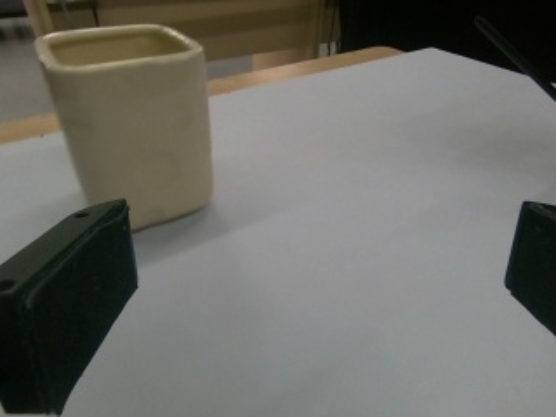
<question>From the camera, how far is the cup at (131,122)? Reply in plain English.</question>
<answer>The depth of the cup at (131,122) is 7.9 inches.</answer>
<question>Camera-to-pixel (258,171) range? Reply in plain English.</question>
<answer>Seen from the camera, pixel (258,171) lies at a depth of 12.5 inches.</answer>
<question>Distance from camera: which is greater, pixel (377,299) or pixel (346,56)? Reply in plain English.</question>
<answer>Of pixel (377,299) and pixel (346,56), the one sitting further away is pixel (346,56).</answer>
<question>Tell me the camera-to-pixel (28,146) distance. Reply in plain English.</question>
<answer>From the viewpoint of this photo, pixel (28,146) is 13.4 inches away.</answer>
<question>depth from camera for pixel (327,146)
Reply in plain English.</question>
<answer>The depth of pixel (327,146) is 13.9 inches.</answer>
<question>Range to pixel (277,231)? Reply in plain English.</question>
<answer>The z-distance from the camera to pixel (277,231) is 10.2 inches.</answer>
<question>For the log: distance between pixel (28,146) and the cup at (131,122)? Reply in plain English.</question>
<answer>Taking depth into account, pixel (28,146) and the cup at (131,122) are 8.0 inches apart.</answer>
